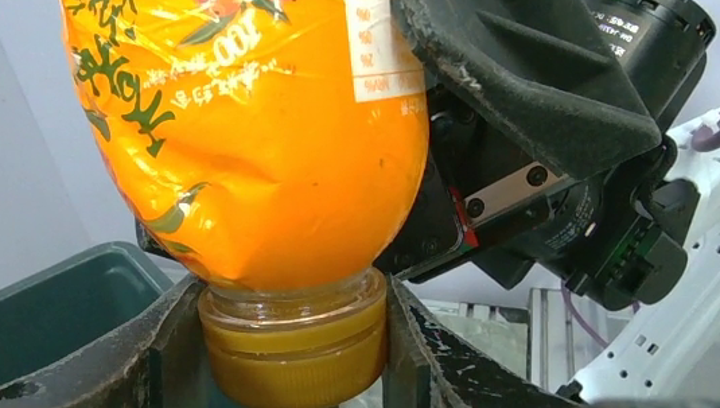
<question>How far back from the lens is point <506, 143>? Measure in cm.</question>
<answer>18.1 centimetres</answer>
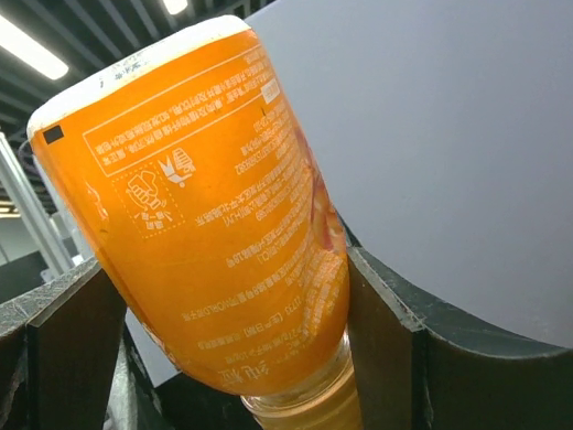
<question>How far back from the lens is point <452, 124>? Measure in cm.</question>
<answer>81.3 centimetres</answer>
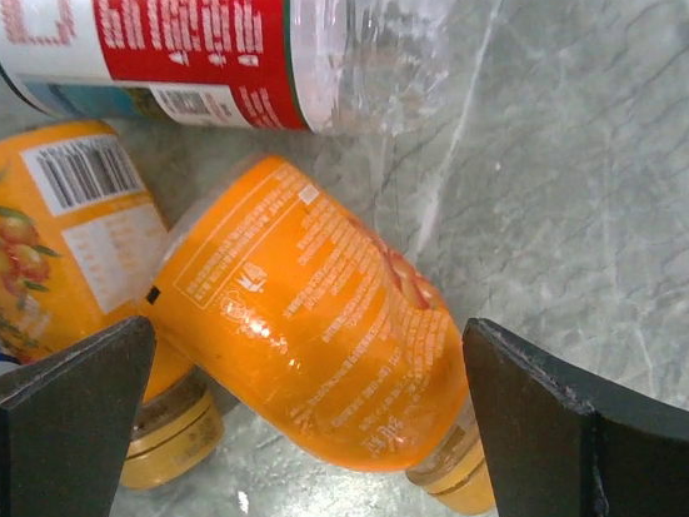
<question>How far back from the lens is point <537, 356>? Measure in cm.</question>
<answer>11.3 centimetres</answer>
